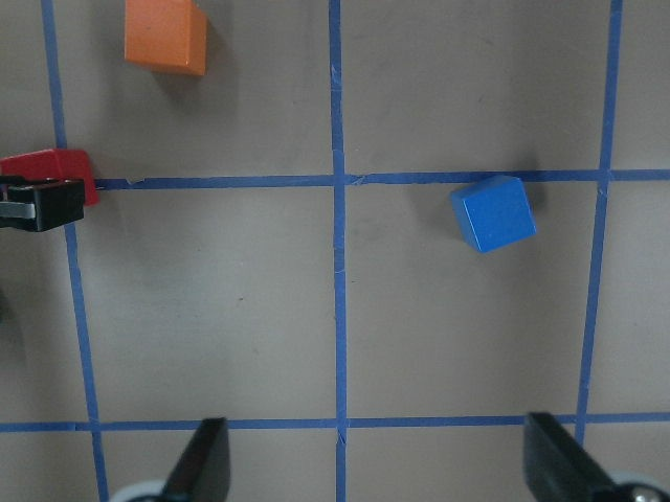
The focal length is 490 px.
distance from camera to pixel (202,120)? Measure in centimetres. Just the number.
42.4
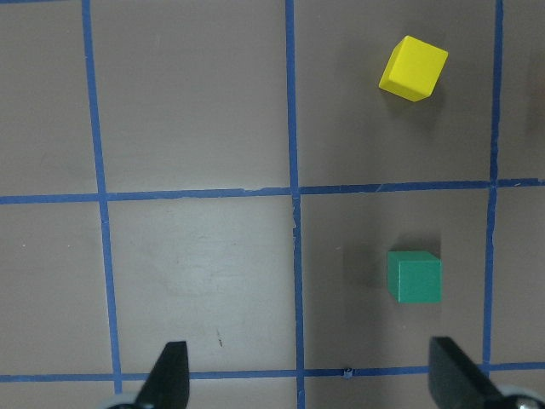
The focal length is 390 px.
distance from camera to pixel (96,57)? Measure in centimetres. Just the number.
46.6
